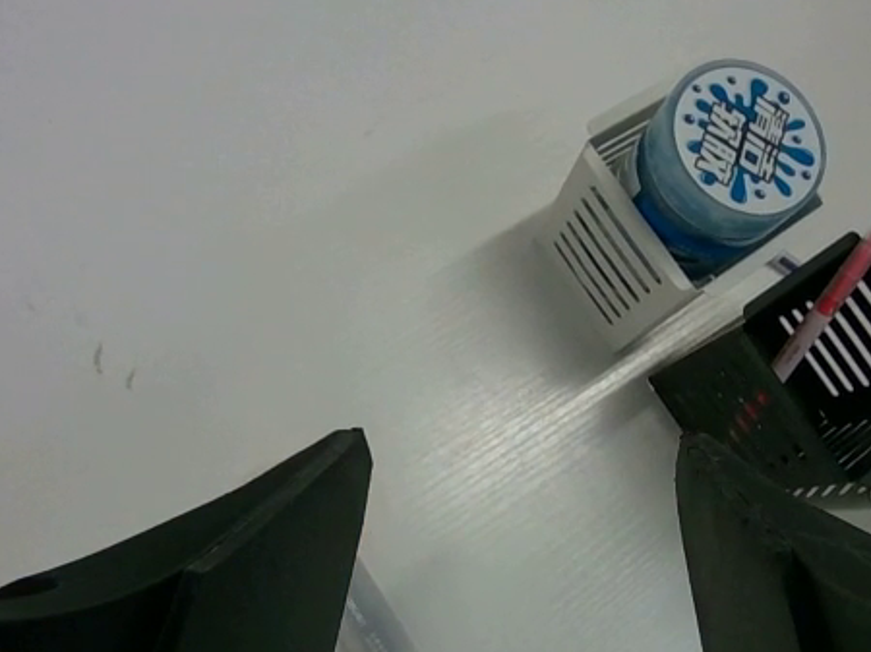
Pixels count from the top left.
> If this image is rotated 90 degrees counterclockwise, would the blue-white roll end up below or above the gripper?
[A] below
[B] above
B
> Reading the camera's view from left to right, is the gripper reached after the blue-white roll?
[A] yes
[B] no
B
